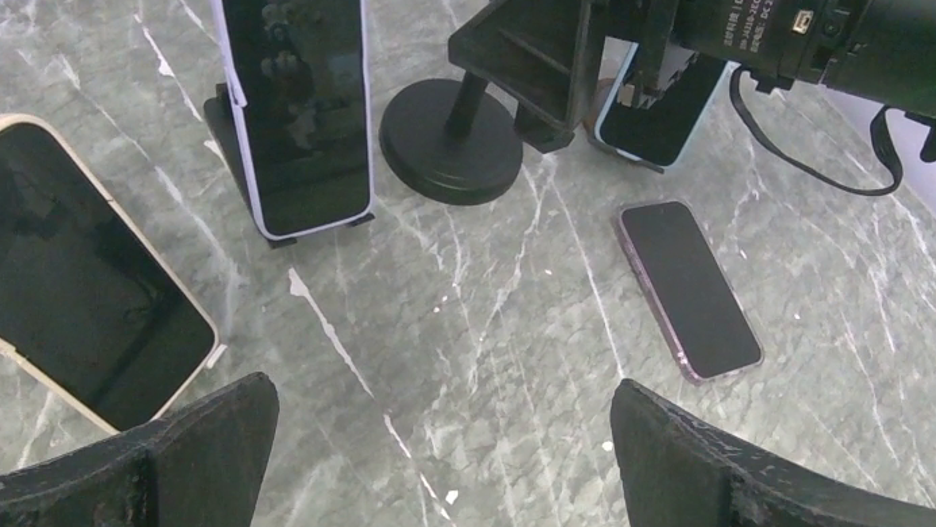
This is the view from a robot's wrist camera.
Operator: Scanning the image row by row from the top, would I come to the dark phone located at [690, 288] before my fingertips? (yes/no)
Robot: Yes.
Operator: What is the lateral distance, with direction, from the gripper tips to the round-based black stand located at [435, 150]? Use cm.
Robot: Left 1.9 cm.
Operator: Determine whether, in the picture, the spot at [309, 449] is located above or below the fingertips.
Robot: Below.
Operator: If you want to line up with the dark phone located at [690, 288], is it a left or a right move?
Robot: Right.
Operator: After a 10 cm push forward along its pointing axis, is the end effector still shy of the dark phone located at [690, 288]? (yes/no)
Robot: Yes.
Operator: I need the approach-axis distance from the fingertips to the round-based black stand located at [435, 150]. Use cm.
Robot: 28.6 cm.
